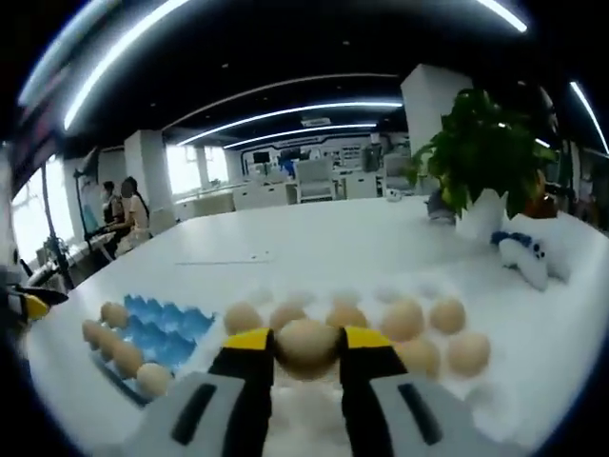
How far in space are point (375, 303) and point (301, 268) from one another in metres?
0.18

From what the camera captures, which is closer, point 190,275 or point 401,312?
point 401,312

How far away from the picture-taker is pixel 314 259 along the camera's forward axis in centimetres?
38.9

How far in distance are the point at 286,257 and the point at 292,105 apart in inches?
190.97

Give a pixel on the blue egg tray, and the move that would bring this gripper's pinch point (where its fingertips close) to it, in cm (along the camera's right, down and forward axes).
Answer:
(157, 335), offset (-19.8, 6.9, 4.5)

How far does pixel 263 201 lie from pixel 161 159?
9.978ft

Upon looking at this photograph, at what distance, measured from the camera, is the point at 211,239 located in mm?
600

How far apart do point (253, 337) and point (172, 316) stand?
0.21 meters

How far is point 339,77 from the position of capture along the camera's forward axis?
2.88 metres

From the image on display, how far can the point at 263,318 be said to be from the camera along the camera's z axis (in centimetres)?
18.5

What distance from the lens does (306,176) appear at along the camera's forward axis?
243.4 centimetres

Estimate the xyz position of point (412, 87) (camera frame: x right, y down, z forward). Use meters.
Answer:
(1.744, -2.462, 2.283)

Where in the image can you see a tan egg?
[305,347]

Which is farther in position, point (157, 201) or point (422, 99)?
point (157, 201)

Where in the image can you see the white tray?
(381,292)

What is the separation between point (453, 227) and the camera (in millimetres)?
444

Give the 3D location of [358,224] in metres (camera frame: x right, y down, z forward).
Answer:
(0.146, -0.032, 0.561)

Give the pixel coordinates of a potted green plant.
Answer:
(480,152)

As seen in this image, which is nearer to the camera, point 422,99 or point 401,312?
point 401,312

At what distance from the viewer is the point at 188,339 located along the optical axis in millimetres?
172

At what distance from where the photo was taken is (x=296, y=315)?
172 millimetres
